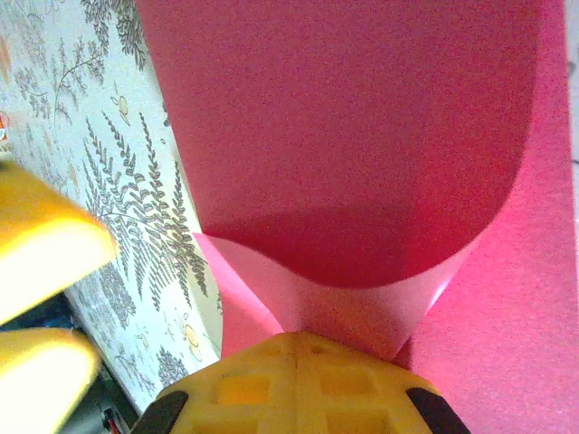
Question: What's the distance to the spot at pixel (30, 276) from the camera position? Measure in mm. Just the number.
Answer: 103

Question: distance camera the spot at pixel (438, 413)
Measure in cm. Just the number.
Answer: 5.6

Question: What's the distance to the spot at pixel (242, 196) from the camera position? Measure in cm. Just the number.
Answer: 9.4

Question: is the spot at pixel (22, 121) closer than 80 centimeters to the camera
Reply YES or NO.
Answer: YES.

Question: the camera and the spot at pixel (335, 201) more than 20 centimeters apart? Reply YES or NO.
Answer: NO.

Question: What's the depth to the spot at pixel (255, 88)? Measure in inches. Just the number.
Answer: 3.1

